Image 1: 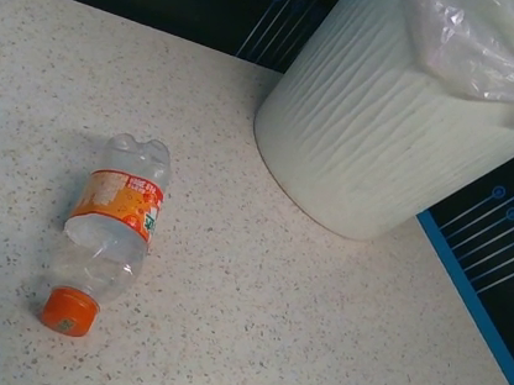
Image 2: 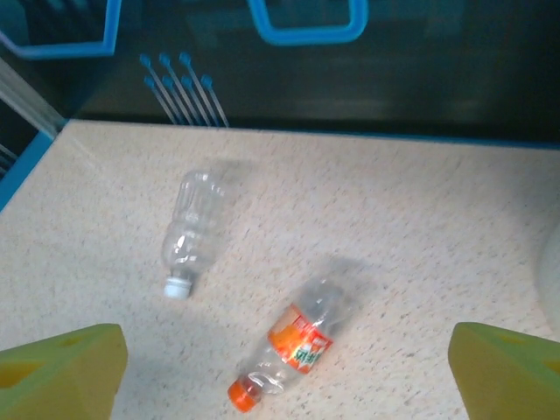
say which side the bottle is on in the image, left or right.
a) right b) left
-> b
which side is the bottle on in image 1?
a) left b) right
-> a
